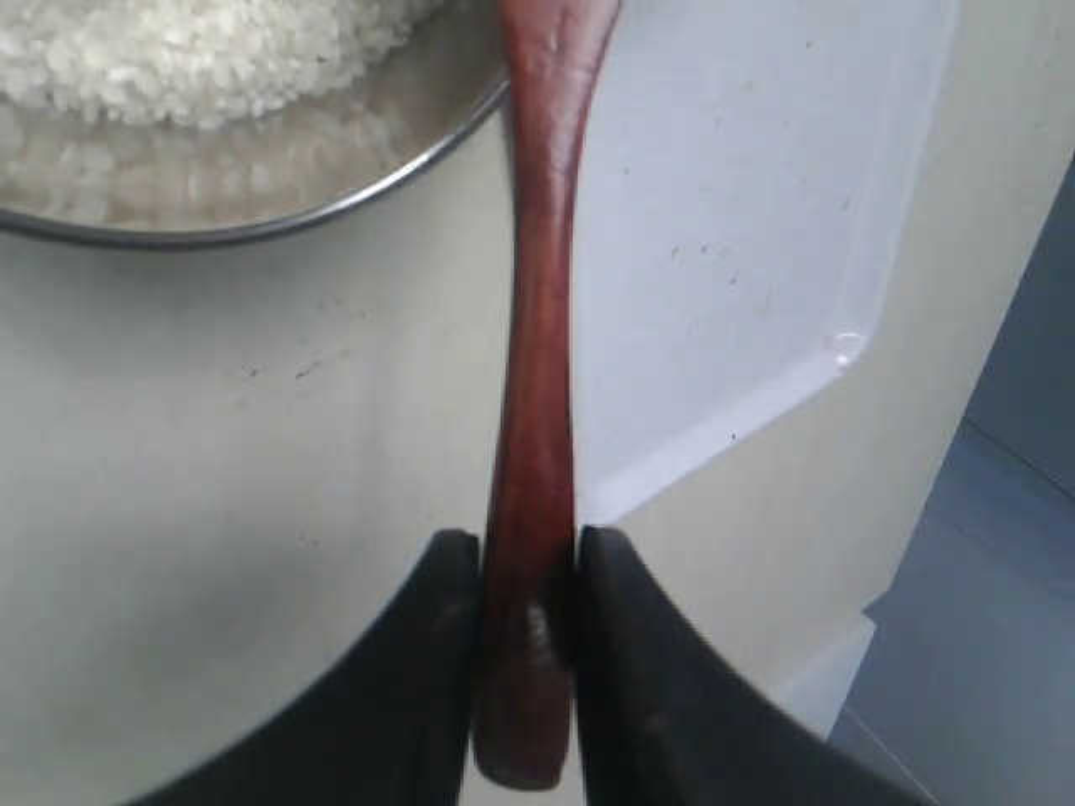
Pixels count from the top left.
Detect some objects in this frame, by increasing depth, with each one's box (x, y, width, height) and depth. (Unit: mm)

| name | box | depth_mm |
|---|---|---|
| white rice | [0, 0, 442, 129] | 142 |
| metal bowl | [0, 0, 507, 247] | 153 |
| white plastic tray | [574, 0, 385, 522] | 302 |

